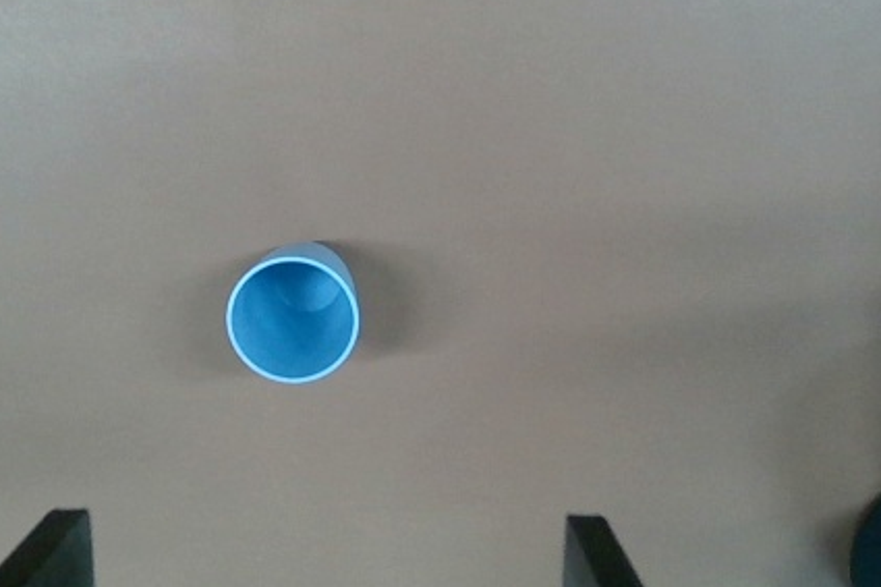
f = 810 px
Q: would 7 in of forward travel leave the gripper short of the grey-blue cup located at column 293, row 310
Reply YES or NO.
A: YES
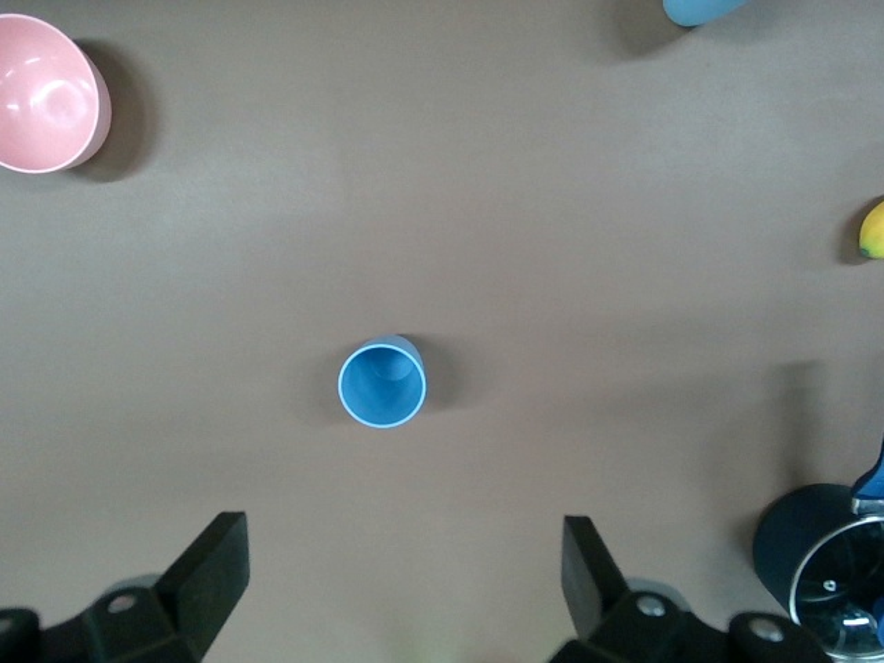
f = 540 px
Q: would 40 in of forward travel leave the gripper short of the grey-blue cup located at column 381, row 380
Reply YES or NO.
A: NO
